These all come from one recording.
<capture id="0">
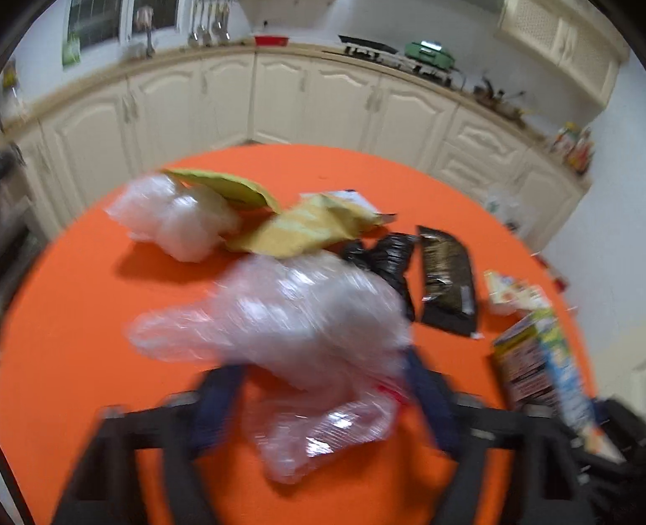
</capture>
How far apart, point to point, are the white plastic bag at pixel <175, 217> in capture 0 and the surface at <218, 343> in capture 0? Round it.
13 cm

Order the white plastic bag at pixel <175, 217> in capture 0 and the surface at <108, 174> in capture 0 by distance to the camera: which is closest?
The white plastic bag at pixel <175, 217> in capture 0

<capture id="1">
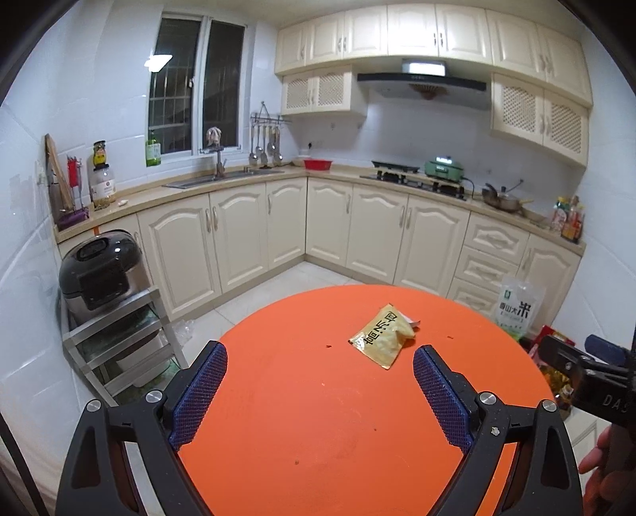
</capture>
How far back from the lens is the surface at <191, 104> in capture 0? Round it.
93 cm

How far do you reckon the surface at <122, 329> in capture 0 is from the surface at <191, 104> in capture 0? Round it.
119 cm

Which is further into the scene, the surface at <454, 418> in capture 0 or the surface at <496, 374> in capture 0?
The surface at <496, 374> in capture 0

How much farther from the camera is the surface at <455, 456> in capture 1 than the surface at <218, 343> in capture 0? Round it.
4 cm

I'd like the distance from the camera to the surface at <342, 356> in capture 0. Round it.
9 cm

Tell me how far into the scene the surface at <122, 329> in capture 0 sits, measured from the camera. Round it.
16 cm

